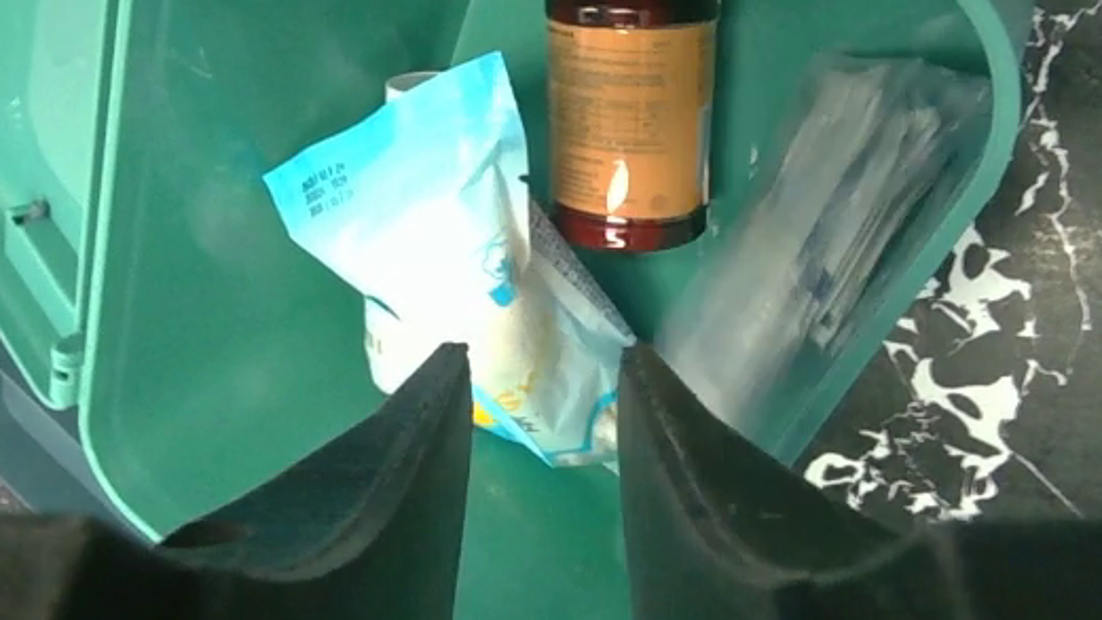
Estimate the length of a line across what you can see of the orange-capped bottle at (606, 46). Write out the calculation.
Actual size ≈ 4.1 cm
Edge pixels: (548, 46), (713, 46)
Size in the image = 713 - 548 = 165 px
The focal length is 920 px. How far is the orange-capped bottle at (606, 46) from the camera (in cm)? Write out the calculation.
Distance = focal length · actual size / size in the image = 920 · 4.1 / 165 = 22.9 cm
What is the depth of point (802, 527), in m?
0.075
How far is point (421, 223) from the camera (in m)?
0.210
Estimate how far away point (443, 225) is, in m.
0.208
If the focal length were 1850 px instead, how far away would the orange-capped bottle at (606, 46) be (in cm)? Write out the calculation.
Distance = focal length · actual size / size in the image = 1850 · 4.1 / 165 = 46.0 cm
